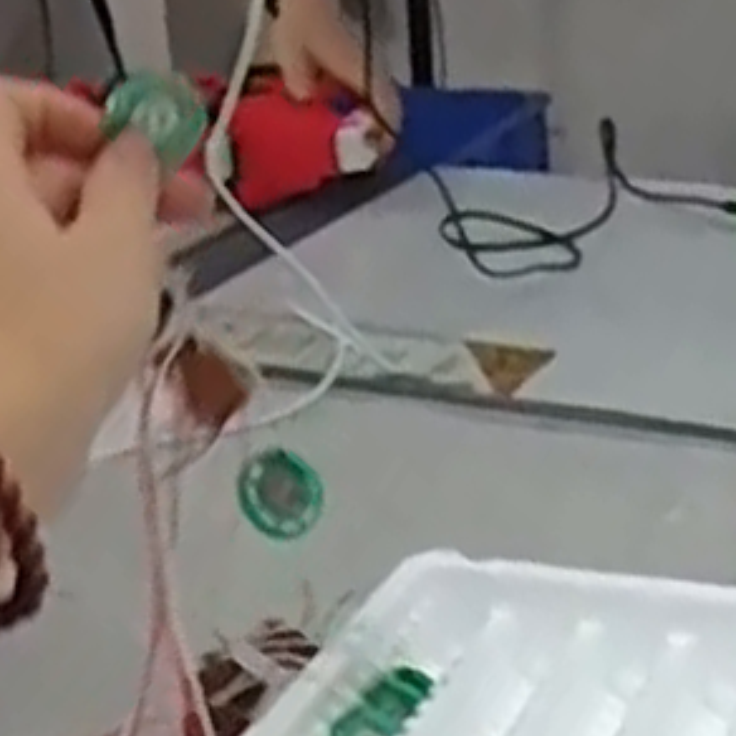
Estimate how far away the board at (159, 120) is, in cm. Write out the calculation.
Edge pixels: (111, 88), (202, 139)
Real size ~ 2.9 cm
Apparent size = sqrt((202 - 111)**2 + (139 - 88)**2) = 104 px
Focal length ~ 1740 px
Depth = focal length * real size / apparent size = 1740 * 2.9 / 104 = 48.5 cm
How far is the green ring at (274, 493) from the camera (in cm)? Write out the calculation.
Edge pixels: (280, 447), (280, 540)
Real size ~ 2.9 cm
Apparent size = 540 - 447 = 93 px
Depth = focal length * real size / apparent size = 1740 * 2.9 / 93 = 54.3 cm
